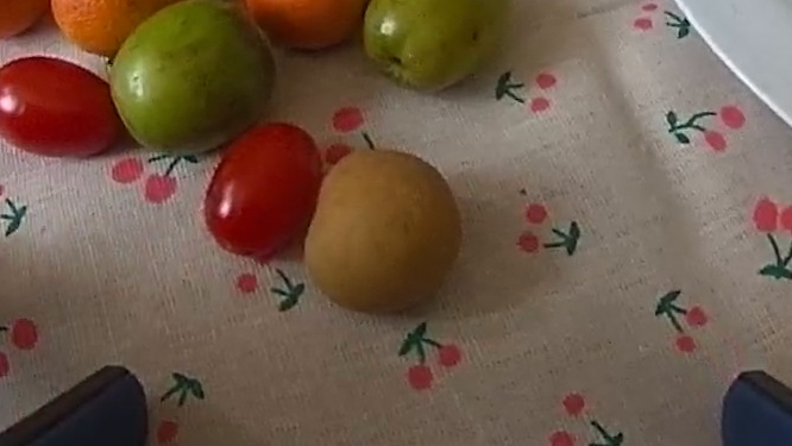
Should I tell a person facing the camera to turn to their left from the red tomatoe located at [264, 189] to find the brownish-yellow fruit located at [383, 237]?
yes
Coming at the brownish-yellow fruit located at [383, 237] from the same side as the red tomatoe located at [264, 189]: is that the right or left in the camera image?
left
